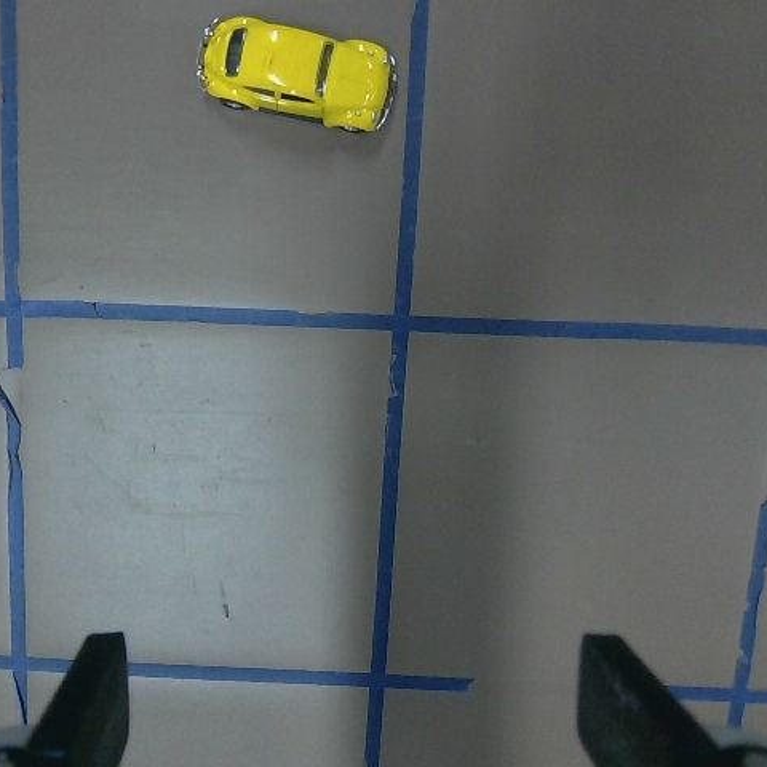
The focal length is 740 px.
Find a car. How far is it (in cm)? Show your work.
Location: (256, 64)
Edge pixels: (198, 53), (393, 93)
Apparent size = √((393 - 198)² + (93 - 53)²) = 199 px
Real size ≈ 11.5 cm
Depth = focal length · real size / apparent size = 740 · 11.5 / 199 = 42.8 cm
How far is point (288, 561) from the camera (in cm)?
48.9
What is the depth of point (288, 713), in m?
0.506
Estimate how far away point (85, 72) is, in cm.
44.4
